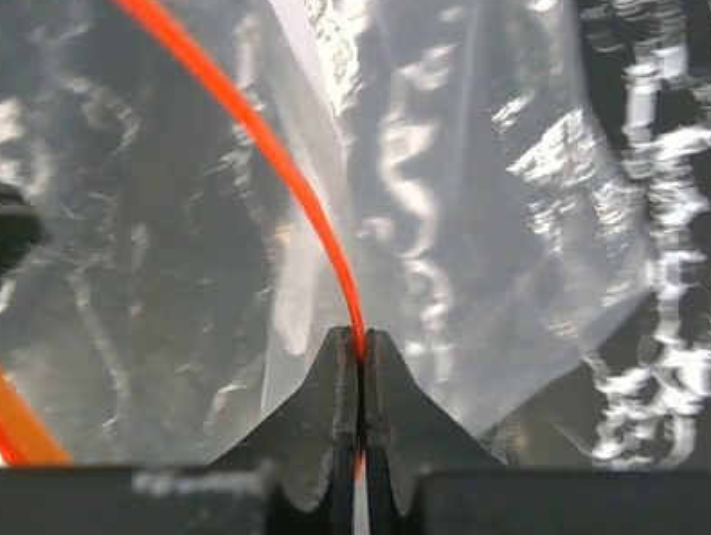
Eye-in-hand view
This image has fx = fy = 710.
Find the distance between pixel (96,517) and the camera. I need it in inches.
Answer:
1.3 inches
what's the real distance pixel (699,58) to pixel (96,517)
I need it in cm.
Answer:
38.1 centimeters
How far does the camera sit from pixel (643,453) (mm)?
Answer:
354 millimeters
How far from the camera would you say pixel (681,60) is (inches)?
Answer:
13.6 inches
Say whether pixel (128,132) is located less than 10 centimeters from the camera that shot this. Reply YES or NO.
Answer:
NO
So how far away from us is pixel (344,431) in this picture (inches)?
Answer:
3.7 inches
